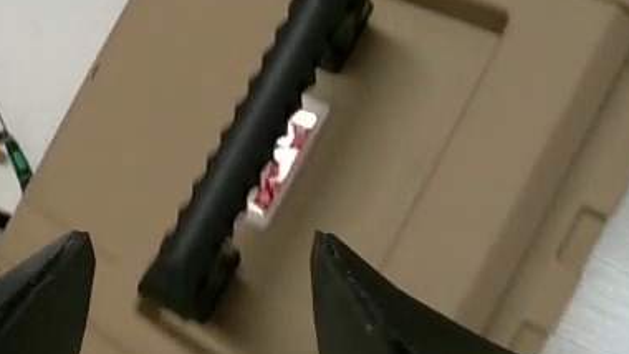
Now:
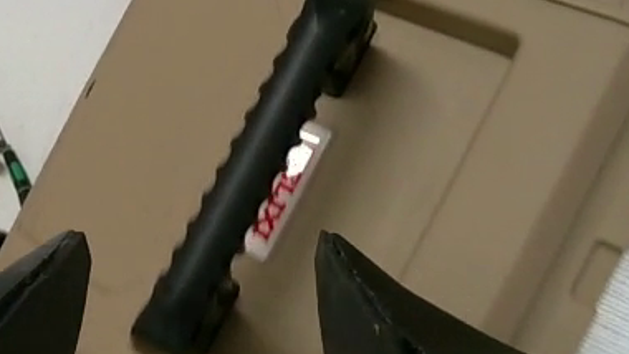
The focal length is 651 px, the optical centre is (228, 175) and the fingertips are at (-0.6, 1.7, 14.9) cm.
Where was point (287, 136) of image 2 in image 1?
[288, 103]
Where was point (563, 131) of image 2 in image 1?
[549, 101]
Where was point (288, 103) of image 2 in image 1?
[289, 71]
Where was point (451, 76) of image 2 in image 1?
[443, 52]
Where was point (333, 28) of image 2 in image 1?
[332, 1]
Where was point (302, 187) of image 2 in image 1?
[301, 159]
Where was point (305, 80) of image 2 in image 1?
[305, 49]
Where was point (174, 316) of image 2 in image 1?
[179, 272]
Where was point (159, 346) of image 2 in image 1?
[164, 302]
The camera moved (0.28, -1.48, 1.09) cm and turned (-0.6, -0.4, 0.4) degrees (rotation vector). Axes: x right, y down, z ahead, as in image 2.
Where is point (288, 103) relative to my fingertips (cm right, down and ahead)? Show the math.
Same point in image 1: (289, 71)
Lens distortion: small
Without the rotation = (289, 71) rotated by (0.6, 0.4, -0.4) degrees = (293, 63)
Parallax in y = 63 - 103 = -40 px
Pixels from centre = 63 - 175 = -112 px
Depth = (focal length * move down - pixels from centre * move ahead) / parallax = (651 * (-1.48) - (-112) * 1.09) / (-40) = (-963.48 - (-122.08)) / (-40) = -841.4 / (-40) = 21.0 cm
Right of the camera = (x - centre x) * depth / focal length = (288 - 228) * 21.0 / 651 = 1.9 cm
Down from the camera = (y - centre y) * depth / focal length = (103 - 175) * 21.0 / 651 = -2.3 cm
Offset = (right, down, depth) - fingertips = (1.9, -2.3, 21.0) - (-0.6, 1.7, 14.9) = (2.5, -4.0, 6.1) cm
Is that point where the fingertips would close? no
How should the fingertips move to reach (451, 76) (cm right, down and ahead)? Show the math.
Same point in image 1: (443, 52)
Lens distortion: small
Without the rotation = (443, 52) rotated by (0.6, 0.4, -0.4) degrees = (448, 43)
Parallax in y = 43 - 76 = -33 px
Pixels from centre = 43 - 175 = -132 px
Depth = (focal length * move down - pixels from centre * move ahead) / parallax = (651 * (-1.48) - (-132) * 1.09) / (-33) = (-963.48 - (-143.88)) / (-33) = -819.6 / (-33) = 24.8 cm
Right of the camera = (x - centre x) * depth / focal length = (451 - 228) * 24.8 / 651 = 8.5 cm
Down from the camera = (y - centre y) * depth / focal length = (76 - 175) * 24.8 / 651 = -3.8 cm
Offset = (right, down, depth) - fingertips = (8.5, -3.8, 24.8) - (-0.6, 1.7, 14.9) = (9.1, -5.5, 9.9) cm
Is that point where the fingertips would close? no
